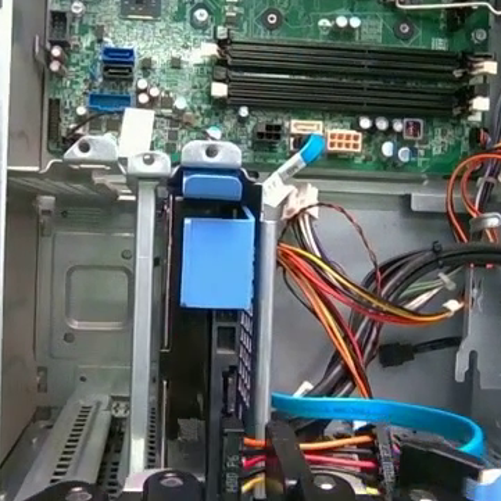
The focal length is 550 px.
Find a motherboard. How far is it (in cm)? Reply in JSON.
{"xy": [235, 15], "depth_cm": 29.6}
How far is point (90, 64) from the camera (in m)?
0.29
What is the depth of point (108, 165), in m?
0.16
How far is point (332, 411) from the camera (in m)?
0.20
